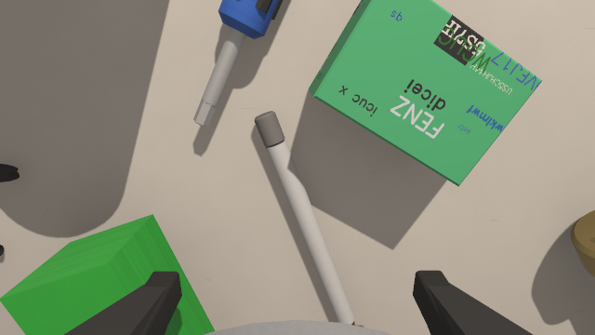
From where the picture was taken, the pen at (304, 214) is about 15.2 centimeters away.
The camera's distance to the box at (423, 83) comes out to 10.9 centimeters.
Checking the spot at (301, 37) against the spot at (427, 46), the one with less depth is the spot at (427, 46).
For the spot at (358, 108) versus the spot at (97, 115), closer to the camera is the spot at (358, 108).
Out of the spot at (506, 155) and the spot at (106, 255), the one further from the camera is the spot at (506, 155).
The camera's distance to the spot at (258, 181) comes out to 15.7 centimeters.
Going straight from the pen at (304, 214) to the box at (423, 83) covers 7.6 centimeters.
